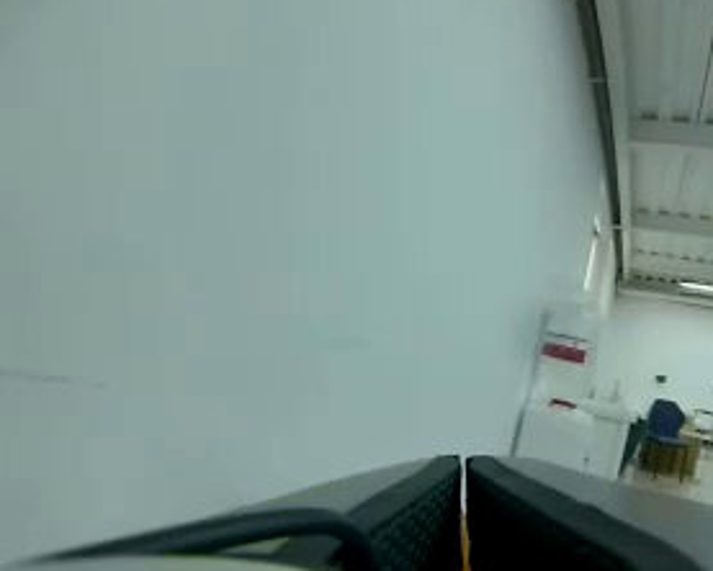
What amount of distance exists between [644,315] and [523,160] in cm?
434.6

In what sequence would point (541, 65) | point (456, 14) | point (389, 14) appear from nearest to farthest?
point (389, 14), point (456, 14), point (541, 65)

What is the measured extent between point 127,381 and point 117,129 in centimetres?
22.4

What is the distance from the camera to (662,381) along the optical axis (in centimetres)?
378.1

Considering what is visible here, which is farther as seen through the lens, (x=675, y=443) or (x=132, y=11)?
(x=675, y=443)

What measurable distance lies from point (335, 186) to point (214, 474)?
0.392 meters

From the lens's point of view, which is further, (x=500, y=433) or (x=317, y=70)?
(x=500, y=433)

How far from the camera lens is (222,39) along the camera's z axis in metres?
0.362

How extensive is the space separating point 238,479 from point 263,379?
0.131 m

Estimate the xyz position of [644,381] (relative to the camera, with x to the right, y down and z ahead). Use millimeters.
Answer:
(3517, 1280, 3910)

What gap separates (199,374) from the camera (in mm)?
418

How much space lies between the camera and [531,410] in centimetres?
141.3

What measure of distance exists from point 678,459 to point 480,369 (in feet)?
12.372

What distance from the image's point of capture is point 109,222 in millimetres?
325

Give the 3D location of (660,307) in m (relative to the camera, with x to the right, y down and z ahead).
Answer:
(3.782, 0.322, 3.928)

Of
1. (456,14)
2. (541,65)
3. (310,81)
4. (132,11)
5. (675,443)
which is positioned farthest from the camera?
(675,443)

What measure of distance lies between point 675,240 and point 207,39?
4.879 m

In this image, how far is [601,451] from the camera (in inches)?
78.39

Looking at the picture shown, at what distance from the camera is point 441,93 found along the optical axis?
68.3 cm

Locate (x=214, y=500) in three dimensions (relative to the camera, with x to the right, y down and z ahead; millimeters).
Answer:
(-179, 256, 445)

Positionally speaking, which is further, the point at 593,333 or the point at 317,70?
the point at 593,333

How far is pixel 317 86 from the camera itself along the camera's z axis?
46.9cm

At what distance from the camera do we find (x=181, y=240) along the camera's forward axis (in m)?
0.381
